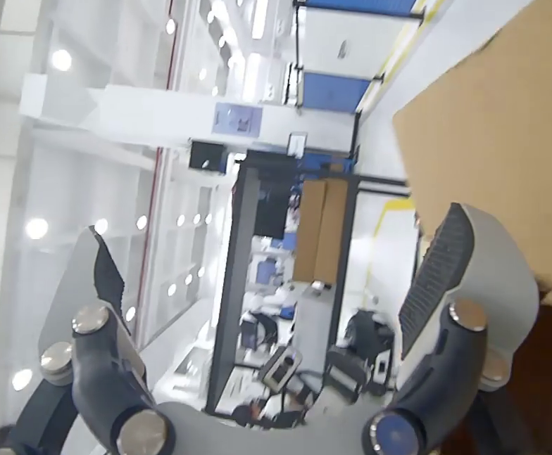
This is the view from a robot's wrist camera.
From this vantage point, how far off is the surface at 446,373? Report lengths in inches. About 2.8 in.
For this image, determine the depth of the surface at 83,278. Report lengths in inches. About 3.9 in.
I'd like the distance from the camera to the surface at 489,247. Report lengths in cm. About 8.5 cm.
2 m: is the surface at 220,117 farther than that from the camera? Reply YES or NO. YES.
